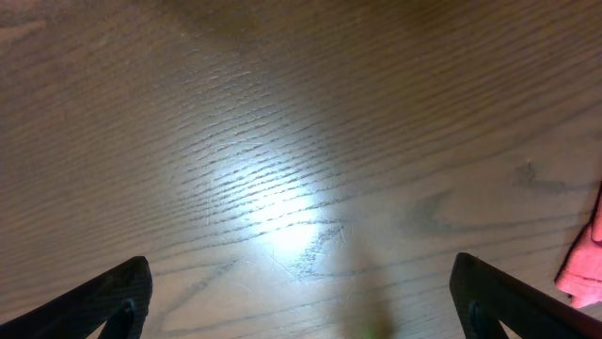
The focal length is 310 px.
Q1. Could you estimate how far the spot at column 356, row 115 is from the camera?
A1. about 18.5 centimetres

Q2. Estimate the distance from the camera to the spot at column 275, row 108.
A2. about 18.1 centimetres

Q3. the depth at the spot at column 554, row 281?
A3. about 24.9 centimetres

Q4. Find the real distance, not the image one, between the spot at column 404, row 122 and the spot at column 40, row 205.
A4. about 24.3 centimetres

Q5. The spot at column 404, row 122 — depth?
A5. about 18.8 centimetres

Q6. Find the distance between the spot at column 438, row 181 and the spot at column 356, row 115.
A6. about 7.5 centimetres

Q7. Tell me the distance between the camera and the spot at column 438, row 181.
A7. about 20.6 centimetres

